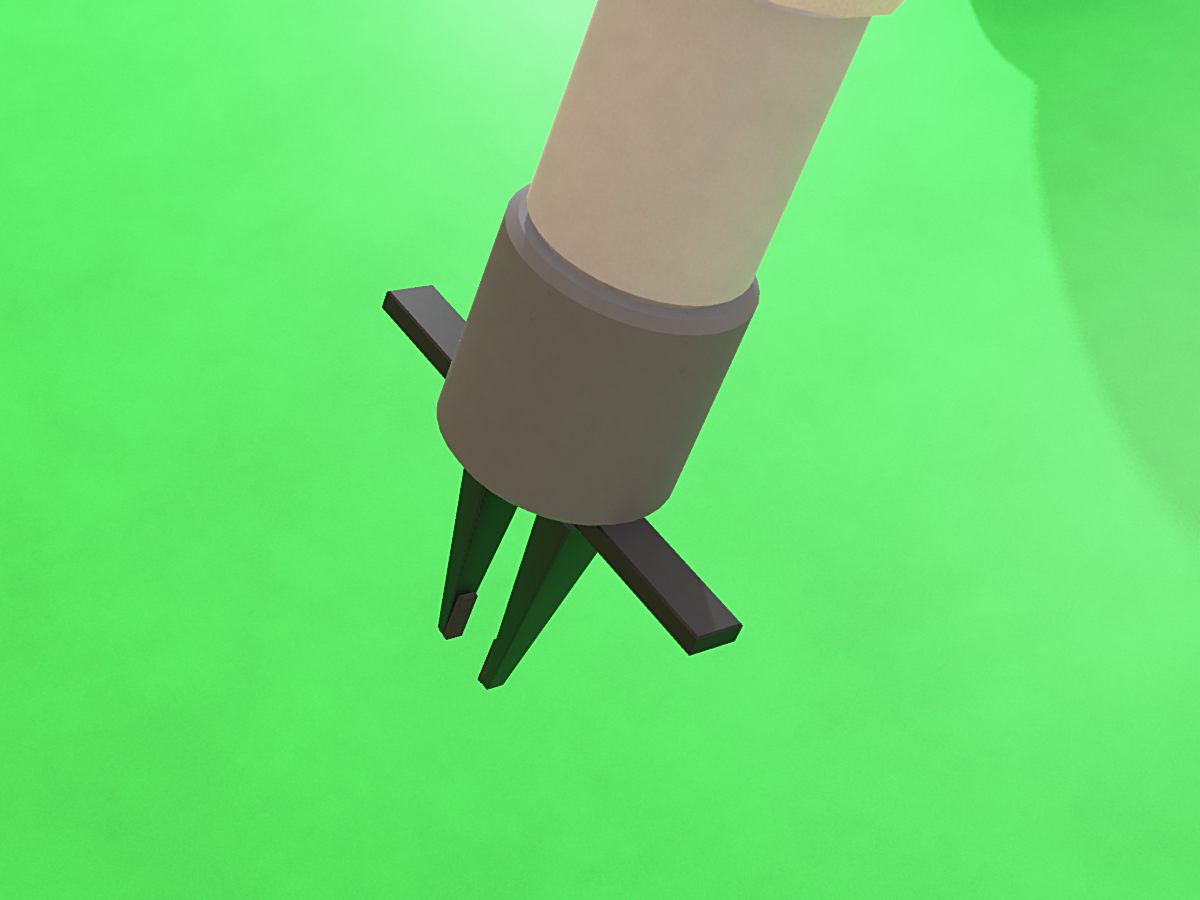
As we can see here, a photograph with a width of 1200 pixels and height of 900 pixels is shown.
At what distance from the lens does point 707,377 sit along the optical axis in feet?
1.43

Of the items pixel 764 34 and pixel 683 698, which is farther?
pixel 683 698

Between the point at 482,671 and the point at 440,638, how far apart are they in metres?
0.17

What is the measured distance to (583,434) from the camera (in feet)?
1.42

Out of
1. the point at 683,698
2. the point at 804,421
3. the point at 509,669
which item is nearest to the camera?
the point at 509,669

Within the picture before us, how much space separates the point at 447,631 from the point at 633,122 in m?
0.17

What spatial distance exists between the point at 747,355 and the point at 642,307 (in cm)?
33.3

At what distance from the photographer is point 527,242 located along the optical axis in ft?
1.39

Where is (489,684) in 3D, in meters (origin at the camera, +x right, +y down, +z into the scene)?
(-0.028, 0.059, 0.503)

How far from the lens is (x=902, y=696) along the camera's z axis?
67.1 centimetres

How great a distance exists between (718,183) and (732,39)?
31 millimetres

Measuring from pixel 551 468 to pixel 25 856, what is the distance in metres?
0.28

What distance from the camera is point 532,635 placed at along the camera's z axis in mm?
494

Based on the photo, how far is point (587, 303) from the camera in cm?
41.7

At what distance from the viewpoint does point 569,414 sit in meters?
0.43

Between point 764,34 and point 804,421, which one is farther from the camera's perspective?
point 804,421

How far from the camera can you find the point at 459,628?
20.26 inches

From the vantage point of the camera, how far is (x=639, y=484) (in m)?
0.45

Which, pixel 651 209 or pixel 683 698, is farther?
pixel 683 698

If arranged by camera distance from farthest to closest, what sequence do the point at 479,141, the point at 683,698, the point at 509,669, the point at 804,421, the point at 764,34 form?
the point at 479,141, the point at 804,421, the point at 683,698, the point at 509,669, the point at 764,34

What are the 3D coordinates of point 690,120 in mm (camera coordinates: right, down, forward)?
(18, -64, 392)

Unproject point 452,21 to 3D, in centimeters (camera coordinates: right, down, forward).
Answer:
(-6.2, -17.9, 84.2)

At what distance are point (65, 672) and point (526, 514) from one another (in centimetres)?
16.5
